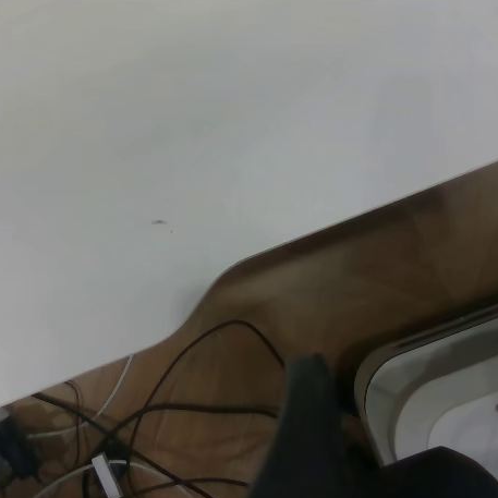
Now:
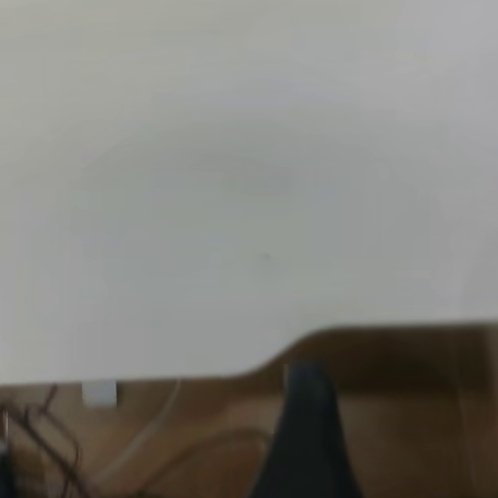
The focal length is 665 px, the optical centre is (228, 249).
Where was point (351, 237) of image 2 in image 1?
[199, 161]
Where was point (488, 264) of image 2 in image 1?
[348, 145]
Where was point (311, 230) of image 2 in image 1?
[154, 168]
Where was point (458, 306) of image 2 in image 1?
[329, 200]
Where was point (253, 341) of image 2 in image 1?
[131, 305]
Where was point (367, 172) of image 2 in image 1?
[195, 83]
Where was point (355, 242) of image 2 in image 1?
[205, 166]
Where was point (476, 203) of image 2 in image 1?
[319, 82]
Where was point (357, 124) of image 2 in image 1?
[167, 31]
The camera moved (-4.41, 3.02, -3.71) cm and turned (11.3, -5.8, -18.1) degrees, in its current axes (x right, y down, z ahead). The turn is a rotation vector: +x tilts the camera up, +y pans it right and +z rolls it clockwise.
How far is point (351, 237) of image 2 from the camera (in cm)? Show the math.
In image 1: (199, 161)
Lens distortion: small
Corrected for the turn = (199, 161) rotated by (-11.3, 5.8, 18.1) degrees = (274, 297)
Disparity in x = 274 - 351 = -77 px
Pixels from centre = 274 - 228 = 46 px
Depth = (focal length × move right - pixels from centre × move ahead) / disparity = (665 × (-4.41) - 46 × (-3.71)) / (-77) = (-2932.65 - (-170.66)) / (-77) = -2761.99 / (-77) = 35.9 cm
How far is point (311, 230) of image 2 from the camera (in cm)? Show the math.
In image 1: (154, 168)
Lens distortion: small
Corrected for the turn = (154, 168) rotated by (-11.3, 5.8, 18.1) degrees = (229, 289)
Disparity in x = 229 - 311 = -82 px
Pixels from centre = 229 - 228 = 1 px
Depth = (focal length × move right - pixels from centre × move ahead) / disparity = (665 × (-4.41) - 1 × (-3.71)) / (-82) = (-2932.65 - (-3.71)) / (-82) = -2928.94 / (-82) = 35.7 cm
